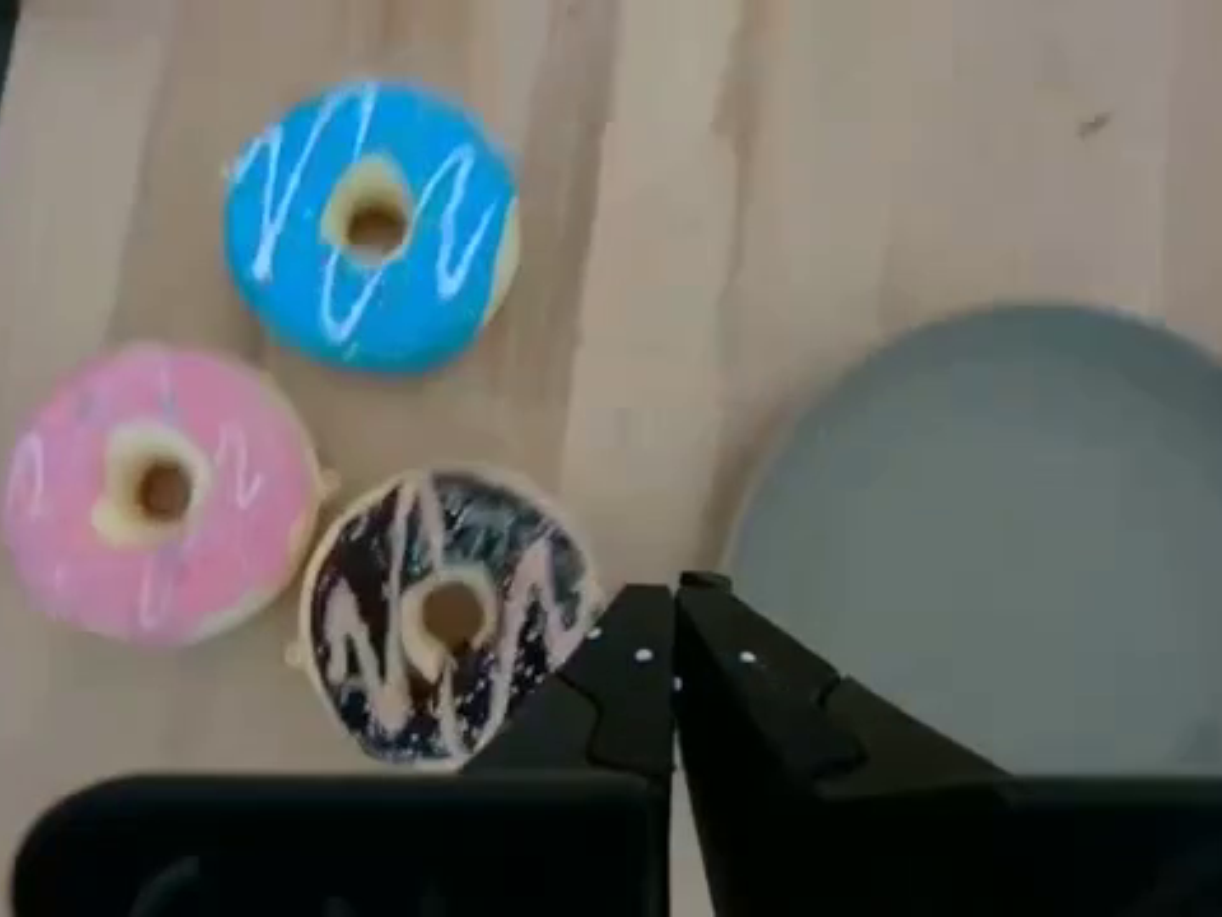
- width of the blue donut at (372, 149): 8.0 centimeters
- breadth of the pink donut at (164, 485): 7.9 centimeters
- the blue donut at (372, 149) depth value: 22.8 centimeters
